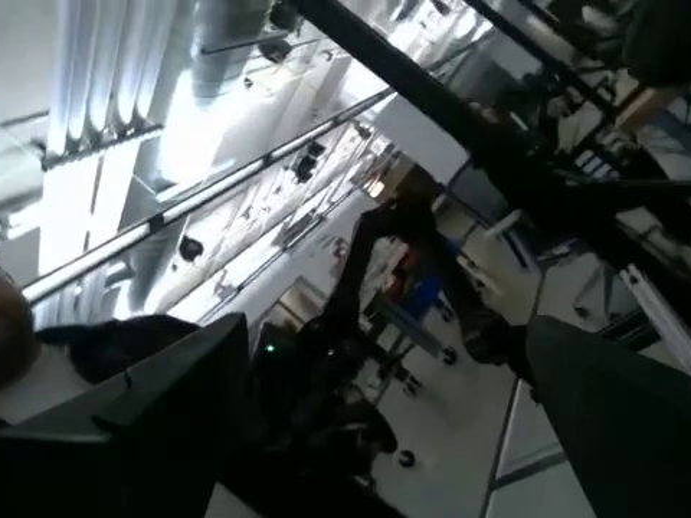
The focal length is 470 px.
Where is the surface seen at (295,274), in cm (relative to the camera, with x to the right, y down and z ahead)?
(-52.6, 15.8, 497.4)

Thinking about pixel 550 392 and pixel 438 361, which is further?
pixel 438 361

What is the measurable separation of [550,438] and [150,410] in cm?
251.2

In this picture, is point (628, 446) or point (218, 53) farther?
point (218, 53)

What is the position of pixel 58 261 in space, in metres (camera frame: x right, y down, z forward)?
(-1.634, 0.012, 2.659)

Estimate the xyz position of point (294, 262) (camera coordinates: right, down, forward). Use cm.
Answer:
(-54.2, 3.6, 498.7)

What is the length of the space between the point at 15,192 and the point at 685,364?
298.2cm

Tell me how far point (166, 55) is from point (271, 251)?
2.76 metres

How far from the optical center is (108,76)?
7.001ft

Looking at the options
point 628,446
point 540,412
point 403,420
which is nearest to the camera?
point 628,446

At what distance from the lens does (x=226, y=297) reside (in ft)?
16.09

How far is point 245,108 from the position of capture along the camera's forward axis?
11.190ft

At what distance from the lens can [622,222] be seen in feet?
1.92

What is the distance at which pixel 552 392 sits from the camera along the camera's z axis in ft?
0.31

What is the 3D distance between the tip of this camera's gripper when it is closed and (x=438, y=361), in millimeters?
4601

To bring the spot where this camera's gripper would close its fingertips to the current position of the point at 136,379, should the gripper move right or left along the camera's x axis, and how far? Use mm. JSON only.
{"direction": "left", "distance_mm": 43}

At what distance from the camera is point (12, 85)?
2.17 metres

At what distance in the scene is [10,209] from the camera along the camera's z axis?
2560 millimetres

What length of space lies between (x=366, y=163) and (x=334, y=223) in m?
0.72

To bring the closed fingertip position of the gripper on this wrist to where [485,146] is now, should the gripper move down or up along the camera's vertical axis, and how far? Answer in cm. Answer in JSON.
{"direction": "up", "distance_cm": 16.2}

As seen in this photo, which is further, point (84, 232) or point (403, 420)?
point (403, 420)

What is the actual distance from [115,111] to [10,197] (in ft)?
2.66

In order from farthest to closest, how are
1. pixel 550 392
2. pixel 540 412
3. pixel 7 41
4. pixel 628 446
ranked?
1. pixel 540 412
2. pixel 7 41
3. pixel 550 392
4. pixel 628 446

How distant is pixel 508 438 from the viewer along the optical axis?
8.332 feet

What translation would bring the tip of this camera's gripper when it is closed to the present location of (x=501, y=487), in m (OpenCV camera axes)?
(0.749, 1.092, 2.159)

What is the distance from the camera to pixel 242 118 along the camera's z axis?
3.46 meters

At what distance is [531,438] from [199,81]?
8.798 feet
